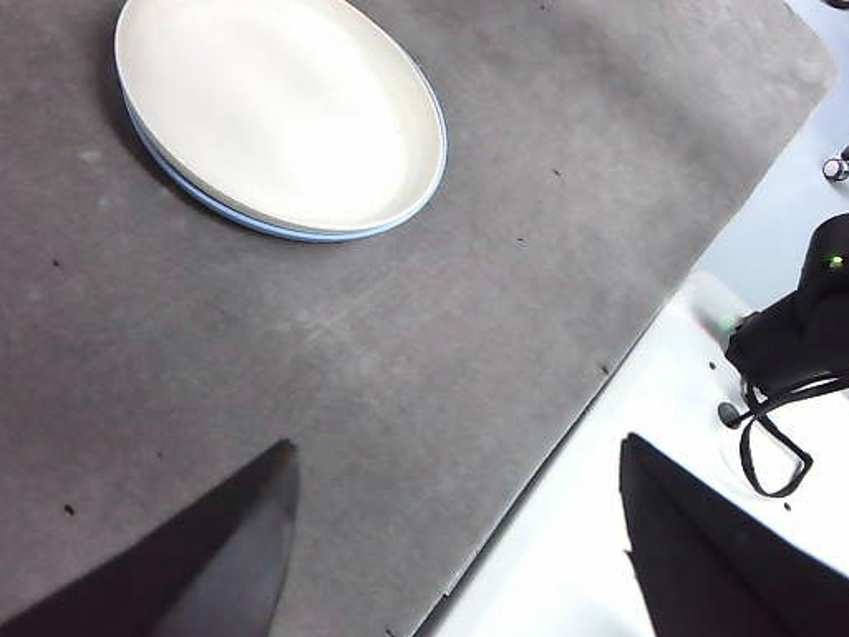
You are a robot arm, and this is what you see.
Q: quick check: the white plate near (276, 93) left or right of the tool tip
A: Left.
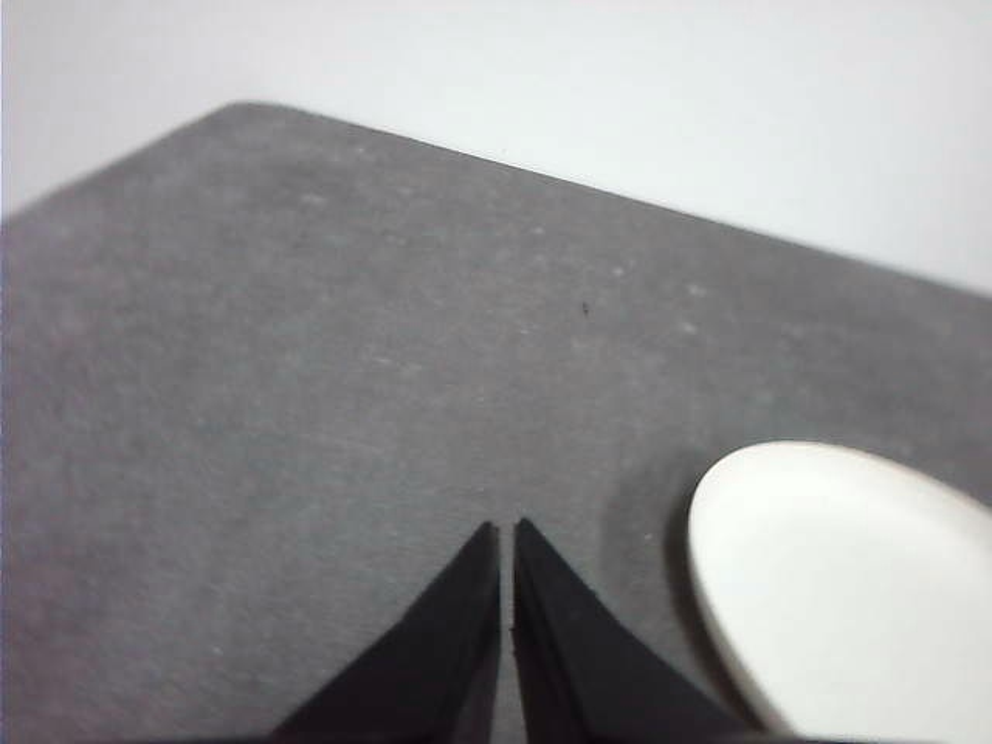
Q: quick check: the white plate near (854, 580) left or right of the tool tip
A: Right.
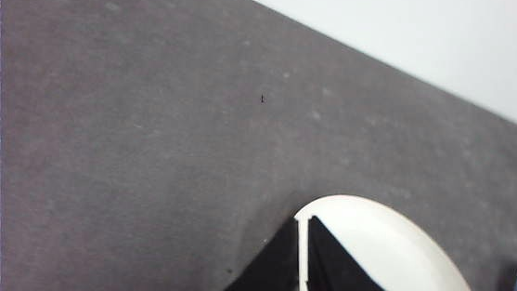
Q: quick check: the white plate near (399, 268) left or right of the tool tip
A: Right.
